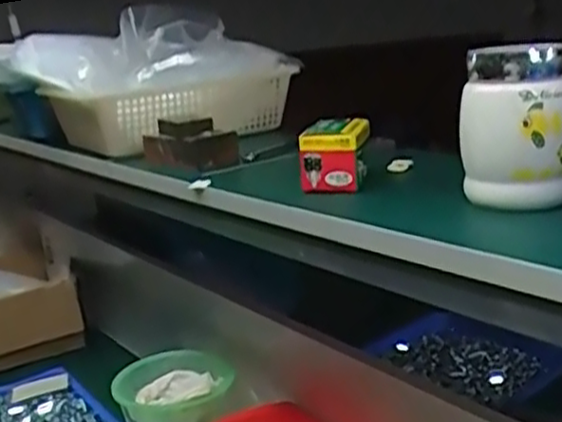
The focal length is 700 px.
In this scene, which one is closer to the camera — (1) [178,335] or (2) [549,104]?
(2) [549,104]

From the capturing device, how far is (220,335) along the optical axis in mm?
1118

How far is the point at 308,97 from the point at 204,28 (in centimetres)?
24.9

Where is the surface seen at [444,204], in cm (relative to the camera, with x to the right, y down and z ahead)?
(13.4, -0.5, 57.5)

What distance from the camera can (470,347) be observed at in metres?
1.239

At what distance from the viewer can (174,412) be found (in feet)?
2.969

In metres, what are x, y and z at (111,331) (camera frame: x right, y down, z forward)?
(-0.324, 0.229, 1.346)

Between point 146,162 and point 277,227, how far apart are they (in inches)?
11.67

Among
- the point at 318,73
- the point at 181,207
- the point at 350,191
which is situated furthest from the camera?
the point at 318,73

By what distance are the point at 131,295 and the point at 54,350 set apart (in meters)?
0.204

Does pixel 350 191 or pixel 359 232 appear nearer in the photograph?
pixel 359 232

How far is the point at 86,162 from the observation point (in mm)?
942

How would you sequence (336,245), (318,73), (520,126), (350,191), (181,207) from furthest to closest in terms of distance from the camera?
(318,73) > (181,207) > (350,191) > (336,245) > (520,126)

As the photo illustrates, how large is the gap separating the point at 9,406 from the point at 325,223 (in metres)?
0.768

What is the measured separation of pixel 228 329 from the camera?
109.0cm

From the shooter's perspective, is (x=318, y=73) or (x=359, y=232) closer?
(x=359, y=232)

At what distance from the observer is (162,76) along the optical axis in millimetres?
990

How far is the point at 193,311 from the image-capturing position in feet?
4.194

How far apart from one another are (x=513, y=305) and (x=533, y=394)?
0.731 meters

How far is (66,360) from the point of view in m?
1.372

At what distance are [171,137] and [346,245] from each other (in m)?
0.354

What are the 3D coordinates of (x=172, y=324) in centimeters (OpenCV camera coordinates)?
(-20.1, 21.0, 130.6)

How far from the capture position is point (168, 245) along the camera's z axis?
1271mm
